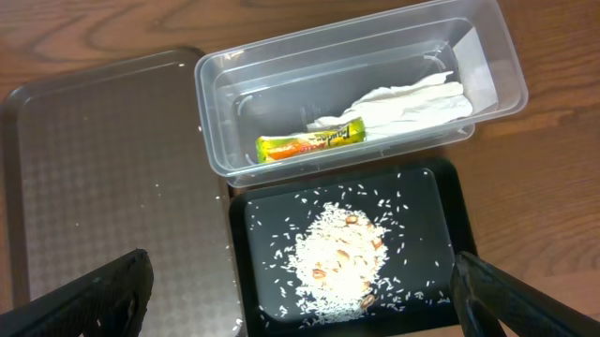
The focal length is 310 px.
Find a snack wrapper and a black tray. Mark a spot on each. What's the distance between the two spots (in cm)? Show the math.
Snack wrapper: at (276, 148), depth ≈ 37.1 cm
Black tray: at (434, 218), depth ≈ 37.5 cm
Gap in the image plane ≈ 21.4 cm
Depth gap = 37.5 - 37.1 = 0.4 cm
Straight-line distance = √(gap in the image plane² + depth gap²) = √(21.4² + 0.4²) = 21.4 cm
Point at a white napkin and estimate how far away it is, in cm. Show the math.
Location: (397, 109)
Edges: (309, 131), (462, 93)
Apparent span = √((462 - 309)² + (131 - 93)²) = 158 px
Actual span ≈ 19.4 cm
Distance from the camera = focal length × actual span / apparent span = 310 × 19.4 / 158 = 38.1 cm
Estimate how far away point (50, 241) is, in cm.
40.1
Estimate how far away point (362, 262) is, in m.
0.371
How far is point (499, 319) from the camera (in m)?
0.074
